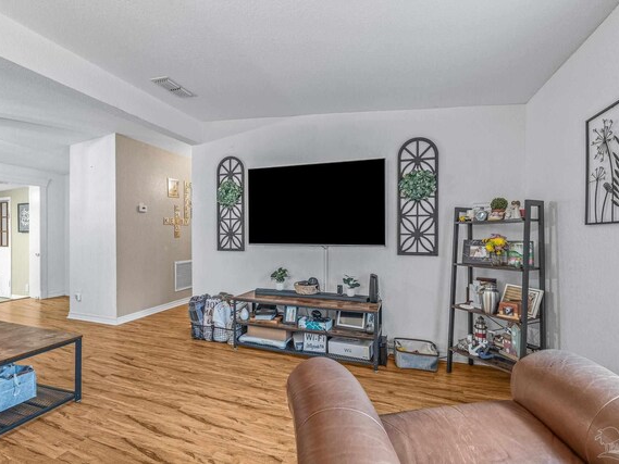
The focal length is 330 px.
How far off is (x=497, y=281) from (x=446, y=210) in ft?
2.49

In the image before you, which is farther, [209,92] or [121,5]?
[209,92]

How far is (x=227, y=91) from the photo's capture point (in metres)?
2.80

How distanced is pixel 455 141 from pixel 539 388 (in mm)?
2312

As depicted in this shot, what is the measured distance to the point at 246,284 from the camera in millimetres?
3639

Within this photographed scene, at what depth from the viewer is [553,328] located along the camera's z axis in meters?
2.39

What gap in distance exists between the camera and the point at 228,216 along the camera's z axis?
12.1 feet

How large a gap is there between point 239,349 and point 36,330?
5.30ft

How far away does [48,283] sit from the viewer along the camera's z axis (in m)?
5.71

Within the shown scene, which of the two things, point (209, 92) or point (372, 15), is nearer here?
point (372, 15)

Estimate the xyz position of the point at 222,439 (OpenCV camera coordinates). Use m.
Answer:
(-0.49, 1.17, 1.83)

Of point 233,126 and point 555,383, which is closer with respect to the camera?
point 555,383

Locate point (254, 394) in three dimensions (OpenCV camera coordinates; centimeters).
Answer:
(-40, 117, 232)

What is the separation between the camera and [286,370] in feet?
9.02

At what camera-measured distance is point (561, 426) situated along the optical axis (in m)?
1.07

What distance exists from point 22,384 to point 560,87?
4119 millimetres

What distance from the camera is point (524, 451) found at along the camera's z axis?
3.45 feet

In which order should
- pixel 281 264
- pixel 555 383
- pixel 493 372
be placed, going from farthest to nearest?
pixel 281 264 → pixel 493 372 → pixel 555 383

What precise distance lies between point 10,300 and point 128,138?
3.95m

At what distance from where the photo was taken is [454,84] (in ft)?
8.40

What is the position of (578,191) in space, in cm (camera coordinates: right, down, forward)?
(169, -25, 206)

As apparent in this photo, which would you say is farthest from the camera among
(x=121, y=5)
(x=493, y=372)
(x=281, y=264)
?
(x=281, y=264)

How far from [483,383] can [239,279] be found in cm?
250
